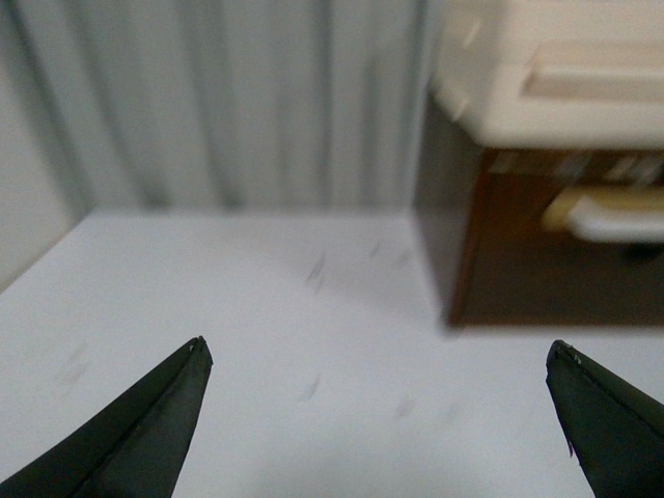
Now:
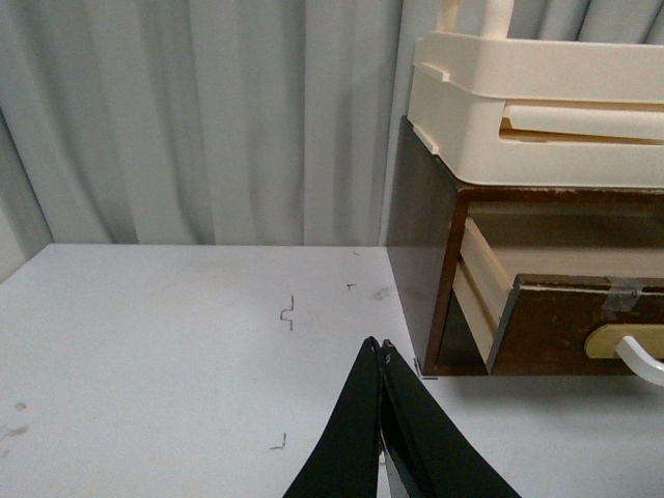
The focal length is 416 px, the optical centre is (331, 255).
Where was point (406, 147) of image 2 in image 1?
[431, 110]
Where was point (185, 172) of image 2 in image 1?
[216, 140]
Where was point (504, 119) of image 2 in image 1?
[528, 80]
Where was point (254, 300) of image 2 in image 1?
[285, 262]
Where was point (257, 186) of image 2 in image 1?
[285, 152]
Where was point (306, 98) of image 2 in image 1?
[332, 63]
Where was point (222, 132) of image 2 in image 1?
[250, 99]
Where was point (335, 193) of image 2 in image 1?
[361, 158]
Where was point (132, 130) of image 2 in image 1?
[165, 100]
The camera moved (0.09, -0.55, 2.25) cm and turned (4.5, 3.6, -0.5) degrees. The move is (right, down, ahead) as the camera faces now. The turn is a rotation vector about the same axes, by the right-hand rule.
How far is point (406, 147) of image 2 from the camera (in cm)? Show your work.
Same point in image 1: (431, 110)
Lens distortion: small
Without the rotation = (431, 110) rotated by (-4.5, -3.6, 0.5) degrees = (403, 148)
Shift in x = 403 − 406 = -3 px, too small to triangulate
Depth by eye ≈ 52.8 cm
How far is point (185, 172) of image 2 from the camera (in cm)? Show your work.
Same point in image 1: (216, 140)
Lens distortion: small
Without the rotation = (216, 140) rotated by (-4.5, -3.6, 0.5) degrees = (191, 172)
Shift in x = 191 − 185 = 6 px, too small to triangulate
Depth by eye ≈ 60.4 cm
